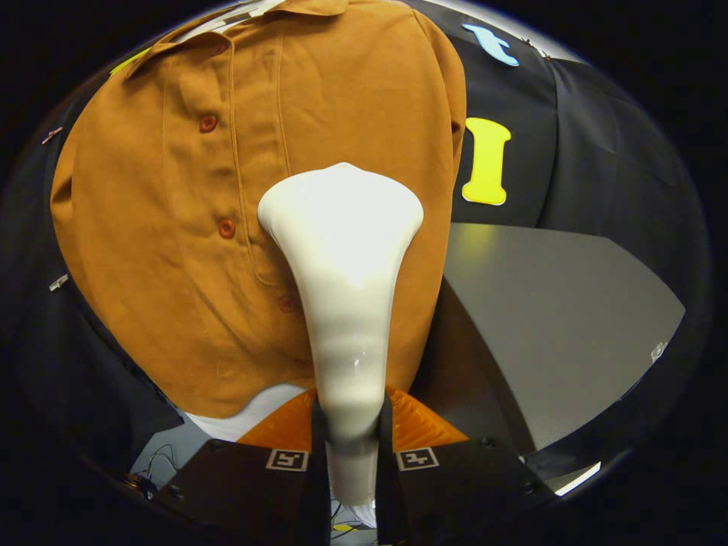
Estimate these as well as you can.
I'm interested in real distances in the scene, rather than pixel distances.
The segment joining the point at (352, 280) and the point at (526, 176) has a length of eighty-three centimetres.
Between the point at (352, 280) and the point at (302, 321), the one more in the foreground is the point at (352, 280).
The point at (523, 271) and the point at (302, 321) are twenty-one centimetres apart.
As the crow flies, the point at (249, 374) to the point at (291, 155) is twenty-three centimetres.
